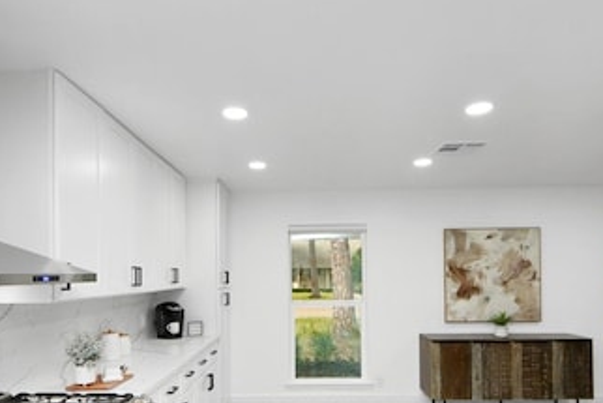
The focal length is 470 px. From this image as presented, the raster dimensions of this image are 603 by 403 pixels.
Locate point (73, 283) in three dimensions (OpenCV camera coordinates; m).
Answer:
(-1.10, 0.41, 2.20)

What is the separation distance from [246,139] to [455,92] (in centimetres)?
144

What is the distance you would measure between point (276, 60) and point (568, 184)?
436cm

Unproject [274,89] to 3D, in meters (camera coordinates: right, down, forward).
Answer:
(-0.14, -0.54, 2.47)

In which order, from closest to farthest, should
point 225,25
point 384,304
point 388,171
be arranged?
1. point 225,25
2. point 388,171
3. point 384,304

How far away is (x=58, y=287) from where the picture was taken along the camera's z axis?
2.05m

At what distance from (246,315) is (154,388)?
2825 mm

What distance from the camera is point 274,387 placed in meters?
5.05

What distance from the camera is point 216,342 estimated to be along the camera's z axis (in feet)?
13.6

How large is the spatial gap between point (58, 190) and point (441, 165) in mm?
3183

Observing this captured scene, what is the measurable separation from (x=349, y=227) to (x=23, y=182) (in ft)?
12.4

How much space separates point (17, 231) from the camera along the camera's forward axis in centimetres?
204

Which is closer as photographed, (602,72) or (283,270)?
(602,72)

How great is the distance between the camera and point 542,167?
4409mm

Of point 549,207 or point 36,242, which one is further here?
point 549,207

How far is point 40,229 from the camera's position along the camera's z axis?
2038mm

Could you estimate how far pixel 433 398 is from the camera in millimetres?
4707

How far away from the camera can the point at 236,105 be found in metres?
2.70

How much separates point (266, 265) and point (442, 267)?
201 cm

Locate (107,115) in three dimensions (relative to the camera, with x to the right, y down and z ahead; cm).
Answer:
(-111, -47, 274)

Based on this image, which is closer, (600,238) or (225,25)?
(225,25)

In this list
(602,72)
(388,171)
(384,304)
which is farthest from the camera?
(384,304)

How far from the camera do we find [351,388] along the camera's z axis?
16.7 ft
